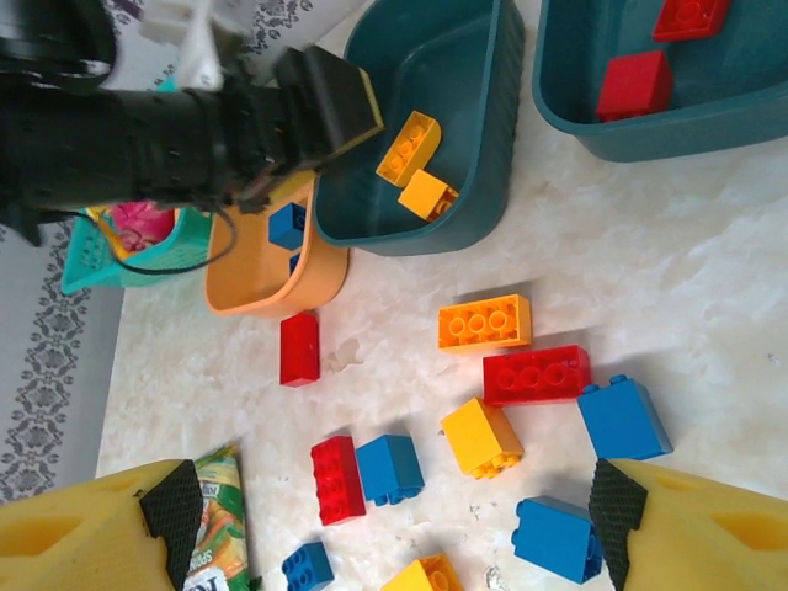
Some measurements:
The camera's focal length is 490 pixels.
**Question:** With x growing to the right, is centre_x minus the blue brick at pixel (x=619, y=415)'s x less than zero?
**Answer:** yes

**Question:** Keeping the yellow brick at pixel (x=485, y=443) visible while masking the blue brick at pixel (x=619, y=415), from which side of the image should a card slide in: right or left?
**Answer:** right

